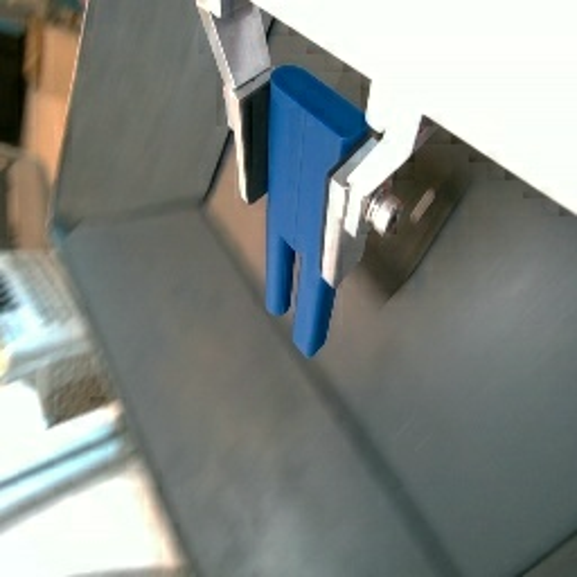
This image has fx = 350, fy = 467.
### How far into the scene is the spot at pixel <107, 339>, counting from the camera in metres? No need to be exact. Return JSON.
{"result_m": 0.48}

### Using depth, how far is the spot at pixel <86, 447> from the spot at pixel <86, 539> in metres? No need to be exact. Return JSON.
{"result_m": 0.08}

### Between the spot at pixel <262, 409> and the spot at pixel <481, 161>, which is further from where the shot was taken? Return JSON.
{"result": "spot at pixel <262, 409>"}

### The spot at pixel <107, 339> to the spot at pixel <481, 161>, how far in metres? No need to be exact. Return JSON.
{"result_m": 0.47}

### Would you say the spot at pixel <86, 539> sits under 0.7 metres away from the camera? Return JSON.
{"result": true}

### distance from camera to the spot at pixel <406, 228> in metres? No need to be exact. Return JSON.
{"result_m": 0.36}

